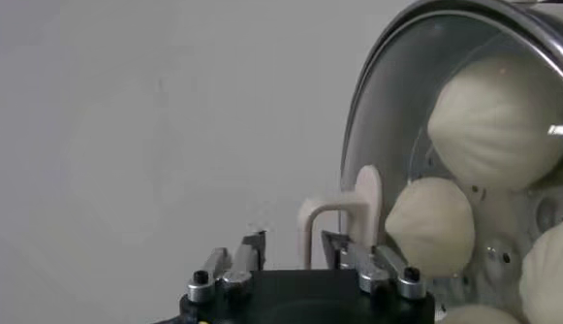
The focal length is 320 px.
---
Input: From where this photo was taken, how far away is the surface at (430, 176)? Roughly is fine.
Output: ~28 cm
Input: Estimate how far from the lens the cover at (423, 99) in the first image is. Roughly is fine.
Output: ~26 cm
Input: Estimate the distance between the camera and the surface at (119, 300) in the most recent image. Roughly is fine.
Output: ~52 cm
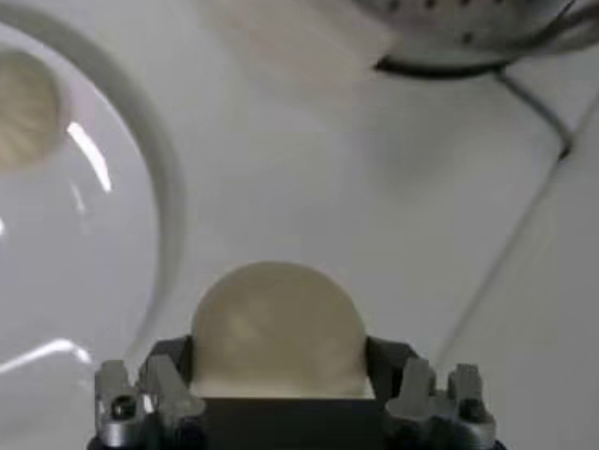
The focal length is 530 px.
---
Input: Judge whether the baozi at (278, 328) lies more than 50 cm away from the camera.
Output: no
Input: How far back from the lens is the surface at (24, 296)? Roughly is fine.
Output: ~39 cm
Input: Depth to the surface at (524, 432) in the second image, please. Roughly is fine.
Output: ~43 cm
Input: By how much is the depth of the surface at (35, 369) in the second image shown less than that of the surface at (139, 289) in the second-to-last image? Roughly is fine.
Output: 12 cm
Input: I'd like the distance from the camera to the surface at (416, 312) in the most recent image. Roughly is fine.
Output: ~52 cm
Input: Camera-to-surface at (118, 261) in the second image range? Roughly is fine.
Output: ~40 cm
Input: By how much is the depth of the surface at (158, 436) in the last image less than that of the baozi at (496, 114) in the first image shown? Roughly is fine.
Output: 3 cm
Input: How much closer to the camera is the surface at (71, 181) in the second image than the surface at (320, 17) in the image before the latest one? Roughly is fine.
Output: 9 cm
